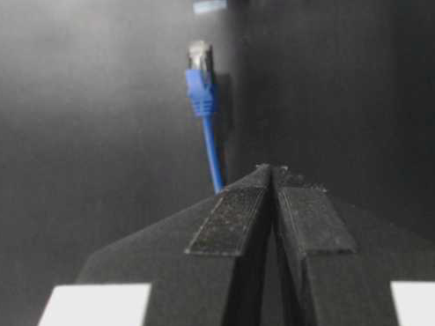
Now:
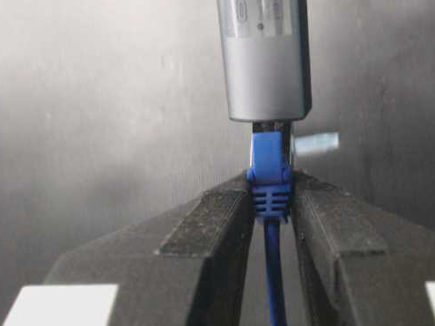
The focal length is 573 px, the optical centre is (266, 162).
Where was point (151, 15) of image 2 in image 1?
out of view
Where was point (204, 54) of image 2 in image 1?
out of view
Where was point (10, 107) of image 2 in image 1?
out of view
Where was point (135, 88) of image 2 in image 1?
out of view
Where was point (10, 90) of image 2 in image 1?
out of view
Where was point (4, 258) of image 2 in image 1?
out of view
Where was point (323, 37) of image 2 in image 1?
out of view
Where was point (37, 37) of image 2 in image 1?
out of view
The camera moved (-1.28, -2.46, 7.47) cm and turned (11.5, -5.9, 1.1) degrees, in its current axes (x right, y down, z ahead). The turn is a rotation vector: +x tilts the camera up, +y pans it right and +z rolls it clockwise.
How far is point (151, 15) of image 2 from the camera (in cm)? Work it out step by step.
Same point in image 1: out of view, so can't triangulate
Estimated depth ≈ 20.3 cm
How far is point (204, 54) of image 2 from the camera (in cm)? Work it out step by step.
Same point in image 1: out of view, so can't triangulate
Estimated depth ≈ 19.5 cm
